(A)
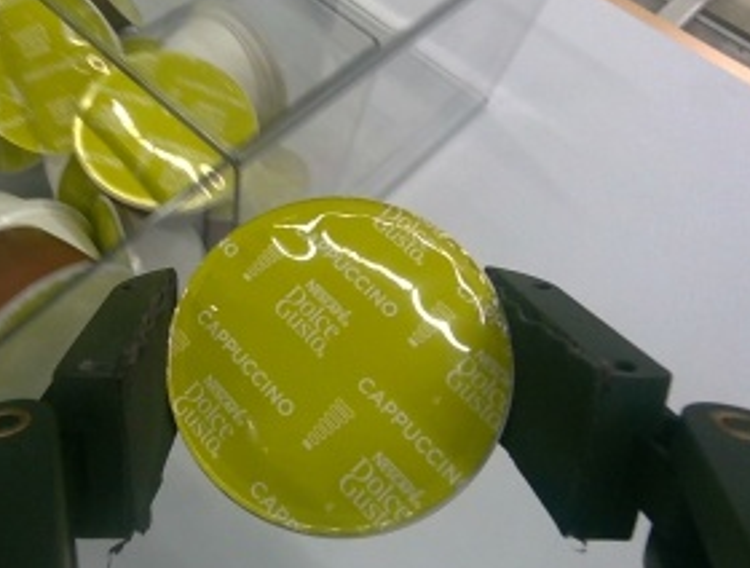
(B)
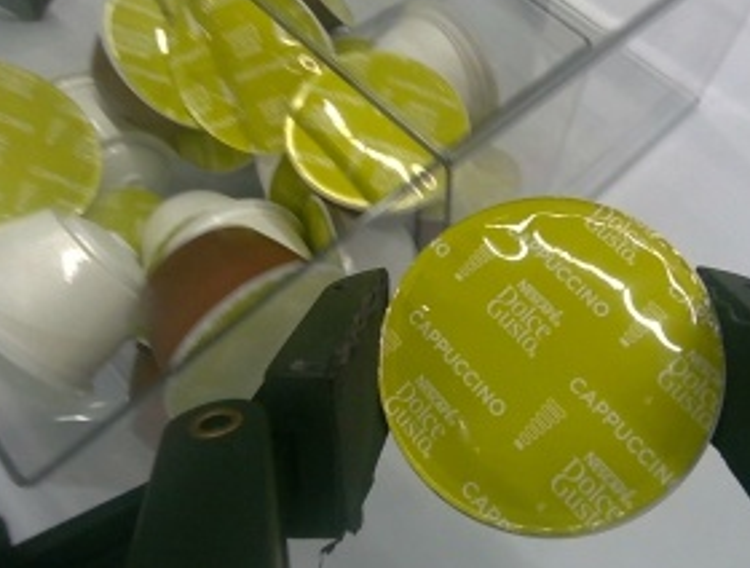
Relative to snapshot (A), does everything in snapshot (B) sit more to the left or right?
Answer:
Right.
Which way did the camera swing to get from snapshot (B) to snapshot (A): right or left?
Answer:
Right.
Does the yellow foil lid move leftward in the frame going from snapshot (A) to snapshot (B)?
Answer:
No.
